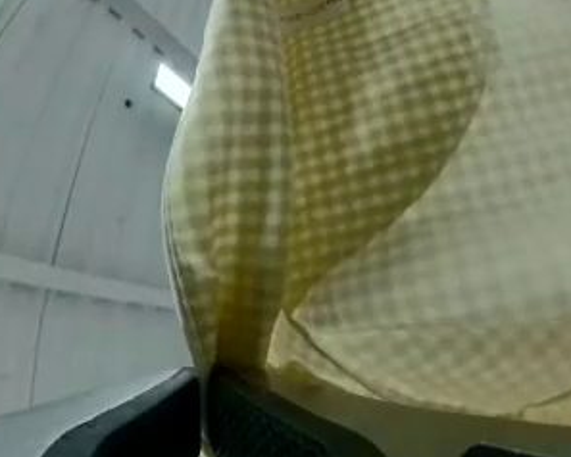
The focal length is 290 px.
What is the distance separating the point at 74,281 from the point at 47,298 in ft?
0.791

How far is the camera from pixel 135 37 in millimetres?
1872

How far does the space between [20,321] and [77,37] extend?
1.855 metres

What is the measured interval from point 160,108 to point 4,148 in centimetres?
129.1

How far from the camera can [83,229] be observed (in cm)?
138.1

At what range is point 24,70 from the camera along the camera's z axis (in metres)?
1.067

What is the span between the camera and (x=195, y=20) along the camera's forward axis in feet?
8.362

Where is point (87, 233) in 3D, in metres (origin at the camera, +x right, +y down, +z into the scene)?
(-1.123, 0.031, 1.404)

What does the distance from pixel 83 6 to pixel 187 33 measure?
1.125 metres

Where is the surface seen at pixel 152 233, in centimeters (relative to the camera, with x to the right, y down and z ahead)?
(-91.3, 3.6, 187.3)

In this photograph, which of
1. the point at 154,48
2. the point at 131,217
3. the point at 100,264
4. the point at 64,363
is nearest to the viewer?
the point at 64,363

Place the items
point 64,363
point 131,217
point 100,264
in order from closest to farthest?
point 64,363, point 100,264, point 131,217

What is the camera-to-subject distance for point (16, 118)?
1.039 metres

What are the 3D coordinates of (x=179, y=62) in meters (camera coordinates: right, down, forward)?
(-0.855, -1.488, 2.227)

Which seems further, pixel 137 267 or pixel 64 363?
pixel 137 267

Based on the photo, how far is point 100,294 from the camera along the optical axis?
4.149ft

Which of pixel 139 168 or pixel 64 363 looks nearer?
pixel 64 363

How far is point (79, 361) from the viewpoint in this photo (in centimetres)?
125.7

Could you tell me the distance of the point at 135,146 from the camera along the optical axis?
1.797m

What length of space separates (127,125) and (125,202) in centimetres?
57.1

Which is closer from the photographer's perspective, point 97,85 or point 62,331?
point 62,331

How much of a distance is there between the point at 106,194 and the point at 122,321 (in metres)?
0.822

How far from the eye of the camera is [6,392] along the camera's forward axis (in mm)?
861
